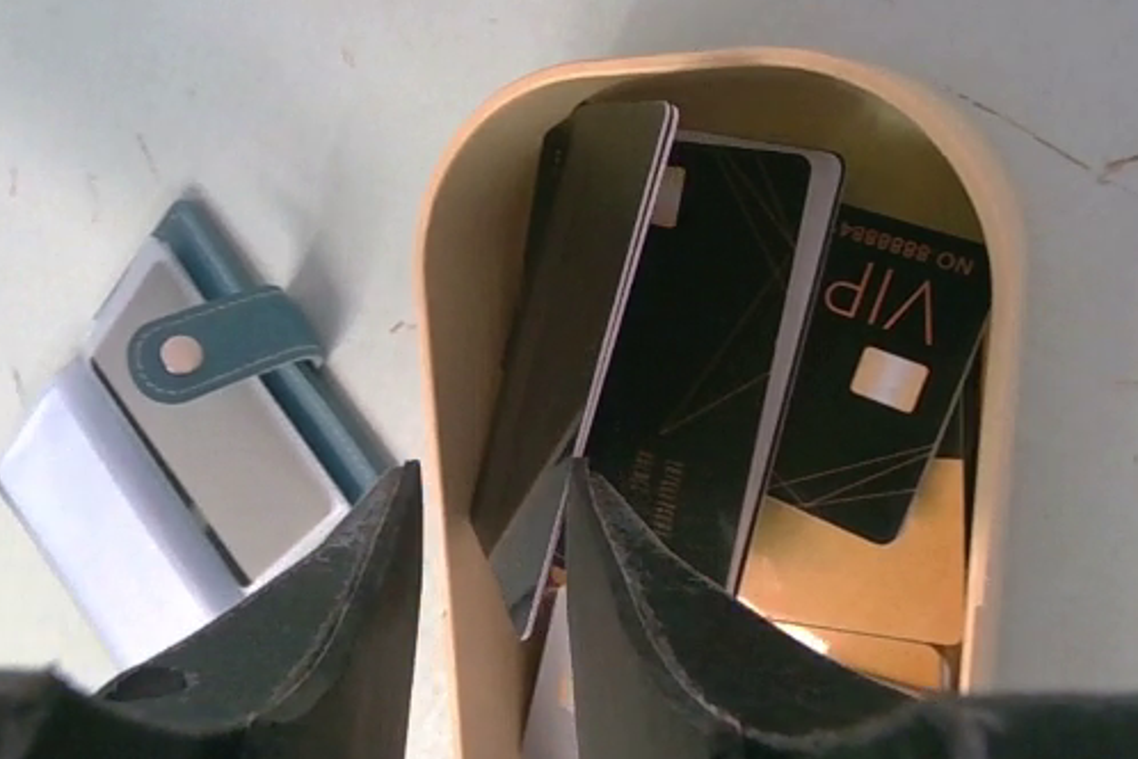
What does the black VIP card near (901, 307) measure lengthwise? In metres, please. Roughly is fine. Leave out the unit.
0.05

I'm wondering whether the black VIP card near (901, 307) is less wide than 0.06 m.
Yep

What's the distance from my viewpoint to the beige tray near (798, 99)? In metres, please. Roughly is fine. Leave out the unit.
0.16

